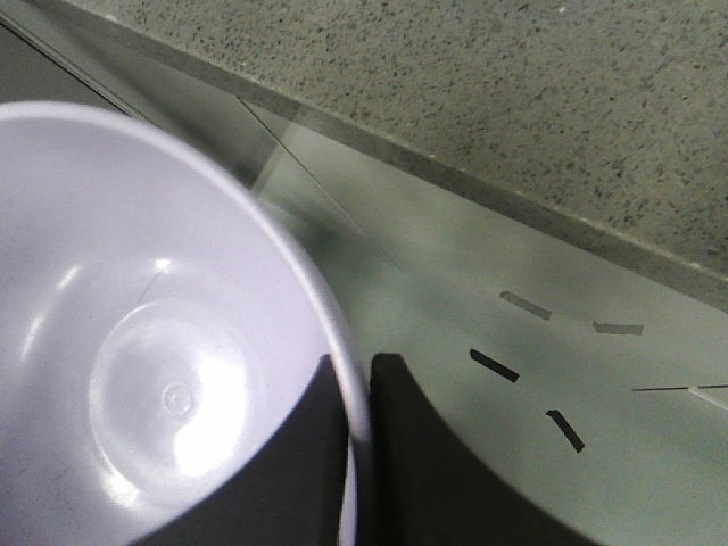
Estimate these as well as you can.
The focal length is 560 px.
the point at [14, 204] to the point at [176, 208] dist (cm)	4
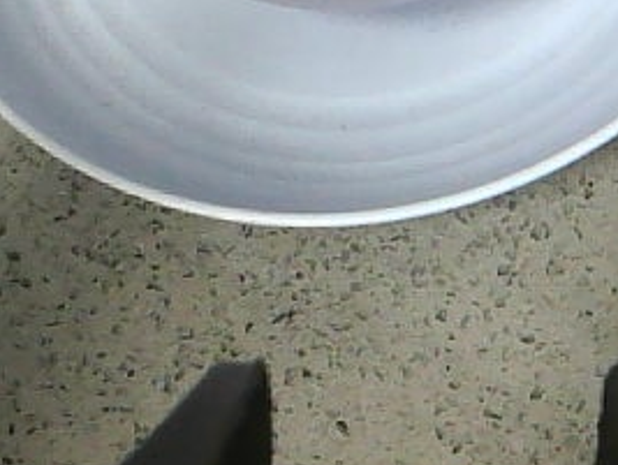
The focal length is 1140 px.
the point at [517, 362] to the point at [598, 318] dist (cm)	2
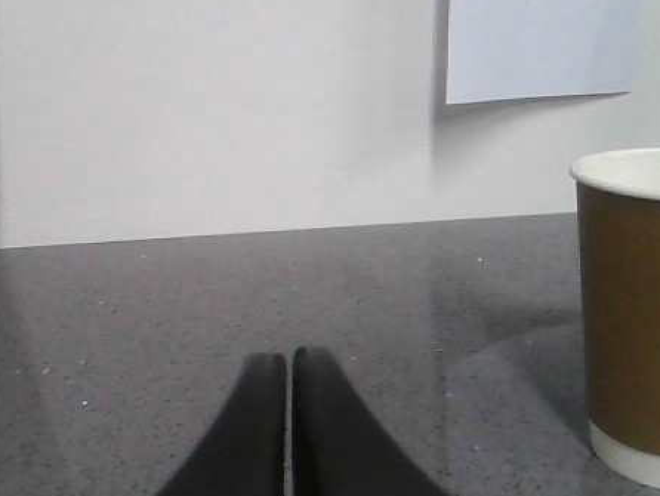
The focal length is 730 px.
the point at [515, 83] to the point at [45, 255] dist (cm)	45
